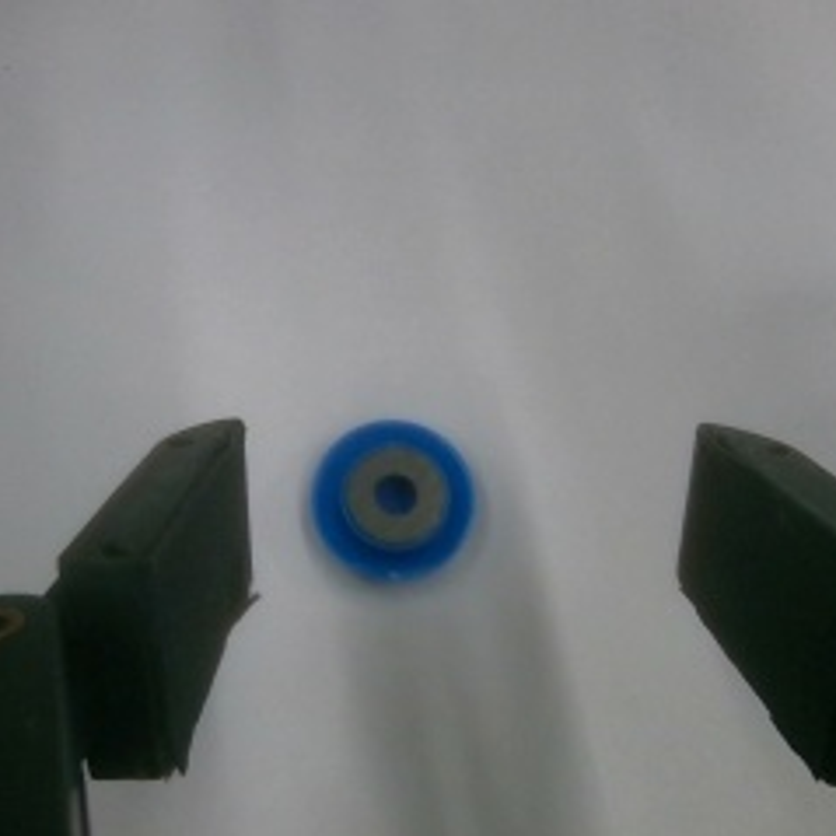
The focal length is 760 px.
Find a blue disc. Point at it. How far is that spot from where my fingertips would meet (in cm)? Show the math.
Where the fingertips would meet: pixel (457, 477), depth ~ 11.2 cm
Blue disc: pixel (390, 491), depth ~ 13.7 cm
Ahead = object depth - fingertip depth = 13.7 - 11.2 = 2.5 cm
Right of the fingertips ~ -1.0 cm
Down from the fingertips ~ 0.4 cm
Straight-line distance = sqrt(ahead**2 + right**2 + down**2) = sqrt(2.5**2 + (-1.0)**2 + 0.4**2) = 2.7 cm
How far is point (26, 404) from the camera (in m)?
0.139
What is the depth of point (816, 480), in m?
0.077
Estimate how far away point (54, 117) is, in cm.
15.9
